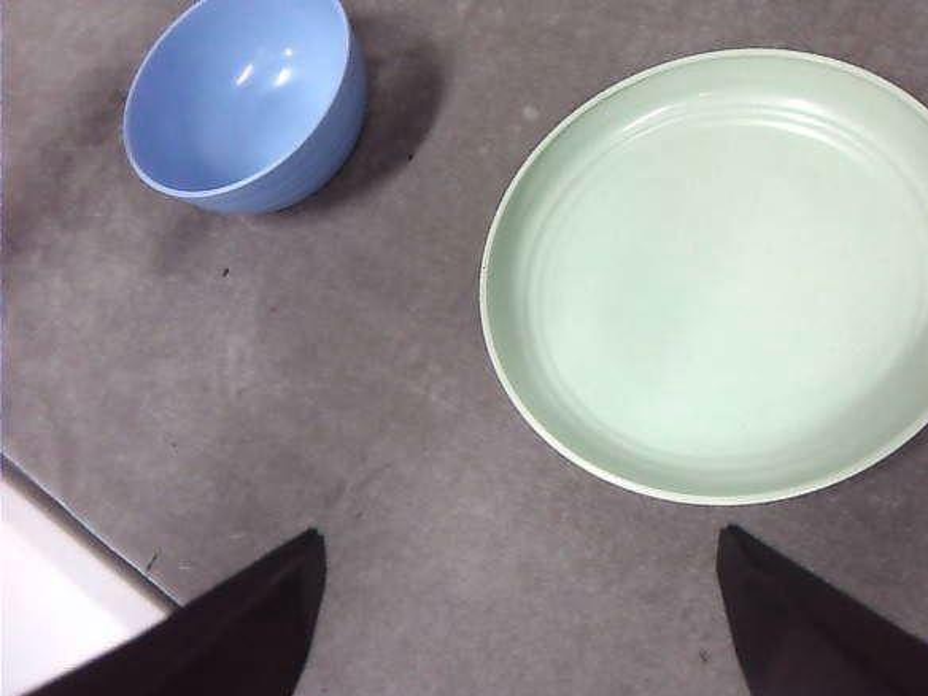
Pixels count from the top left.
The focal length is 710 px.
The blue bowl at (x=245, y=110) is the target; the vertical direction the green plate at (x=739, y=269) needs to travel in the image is up.
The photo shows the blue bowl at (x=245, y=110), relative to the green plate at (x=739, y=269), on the left.
